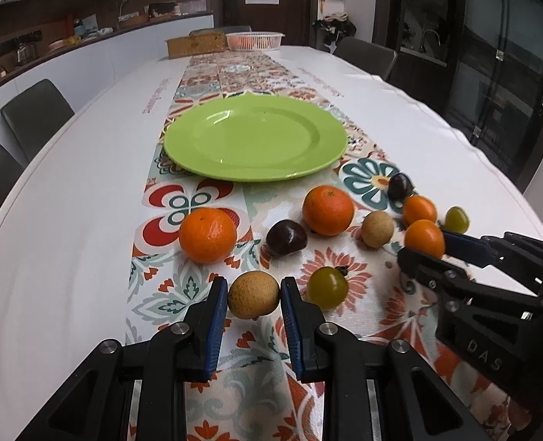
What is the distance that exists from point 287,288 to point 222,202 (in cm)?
12.6

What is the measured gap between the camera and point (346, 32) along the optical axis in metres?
1.577

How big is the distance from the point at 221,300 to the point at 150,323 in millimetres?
77

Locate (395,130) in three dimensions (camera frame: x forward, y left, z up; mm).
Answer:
(341, -207, 147)

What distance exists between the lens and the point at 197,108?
12.32 inches

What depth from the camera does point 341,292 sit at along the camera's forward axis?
136mm

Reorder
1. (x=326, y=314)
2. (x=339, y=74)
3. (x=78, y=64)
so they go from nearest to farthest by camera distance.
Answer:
(x=326, y=314) → (x=339, y=74) → (x=78, y=64)

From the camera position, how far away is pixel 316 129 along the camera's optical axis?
11.41 inches

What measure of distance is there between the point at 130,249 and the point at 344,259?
0.170 meters

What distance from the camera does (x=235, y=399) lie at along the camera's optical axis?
10.7cm

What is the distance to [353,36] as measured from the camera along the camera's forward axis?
163.2cm

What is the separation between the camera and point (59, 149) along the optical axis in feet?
0.990

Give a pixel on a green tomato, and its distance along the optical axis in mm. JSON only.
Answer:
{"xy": [327, 287], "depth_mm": 135}

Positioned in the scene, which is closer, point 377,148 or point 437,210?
point 437,210

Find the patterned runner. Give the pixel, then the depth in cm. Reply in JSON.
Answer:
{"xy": [194, 293], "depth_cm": 15.2}

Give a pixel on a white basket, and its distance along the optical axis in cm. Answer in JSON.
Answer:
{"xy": [255, 40], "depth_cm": 82.8}

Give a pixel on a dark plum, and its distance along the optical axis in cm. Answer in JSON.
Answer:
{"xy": [286, 237], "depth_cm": 16.3}

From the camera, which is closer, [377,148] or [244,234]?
[244,234]

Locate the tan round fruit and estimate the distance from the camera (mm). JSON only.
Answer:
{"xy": [253, 294], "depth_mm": 114}

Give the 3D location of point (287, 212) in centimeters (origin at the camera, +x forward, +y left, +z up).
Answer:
(20.6, -1.4, 0.7)

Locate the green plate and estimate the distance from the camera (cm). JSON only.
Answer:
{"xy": [194, 144], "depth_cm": 25.9}

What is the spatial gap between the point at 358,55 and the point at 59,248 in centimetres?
99.6

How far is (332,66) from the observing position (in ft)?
2.185
